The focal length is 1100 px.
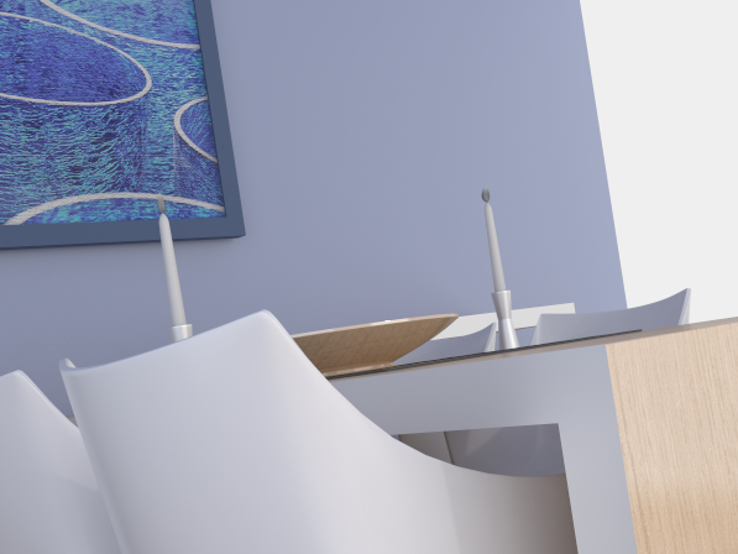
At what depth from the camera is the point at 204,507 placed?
3.30ft

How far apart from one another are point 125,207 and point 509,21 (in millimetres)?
1996

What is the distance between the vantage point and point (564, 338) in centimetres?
263

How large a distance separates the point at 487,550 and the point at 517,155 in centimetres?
348

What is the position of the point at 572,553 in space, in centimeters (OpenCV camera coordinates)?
(21, 29, 113)

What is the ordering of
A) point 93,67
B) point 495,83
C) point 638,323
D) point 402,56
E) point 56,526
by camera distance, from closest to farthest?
point 56,526, point 638,323, point 93,67, point 402,56, point 495,83

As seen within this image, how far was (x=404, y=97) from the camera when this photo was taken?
409 centimetres

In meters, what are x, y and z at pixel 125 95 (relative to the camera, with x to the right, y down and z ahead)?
(-0.72, -0.53, 3.29)

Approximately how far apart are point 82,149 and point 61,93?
164mm

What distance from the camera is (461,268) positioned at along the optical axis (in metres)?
4.13

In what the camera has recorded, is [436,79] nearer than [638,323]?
No

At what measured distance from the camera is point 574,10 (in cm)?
478

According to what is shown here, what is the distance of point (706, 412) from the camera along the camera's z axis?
41.0 inches

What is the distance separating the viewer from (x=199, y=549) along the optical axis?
102 cm

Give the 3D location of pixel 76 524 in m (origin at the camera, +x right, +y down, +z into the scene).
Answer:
(-0.38, 0.32, 1.40)

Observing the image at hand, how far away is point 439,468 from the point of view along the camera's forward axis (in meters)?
1.03

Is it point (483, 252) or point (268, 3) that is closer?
point (268, 3)

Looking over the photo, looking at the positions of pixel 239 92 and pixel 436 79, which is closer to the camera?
pixel 239 92

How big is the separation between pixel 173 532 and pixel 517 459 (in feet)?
5.26

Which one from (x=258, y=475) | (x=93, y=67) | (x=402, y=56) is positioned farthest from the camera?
(x=402, y=56)

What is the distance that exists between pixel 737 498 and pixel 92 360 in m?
2.40

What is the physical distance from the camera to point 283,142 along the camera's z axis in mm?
3706

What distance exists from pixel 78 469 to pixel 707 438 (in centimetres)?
80
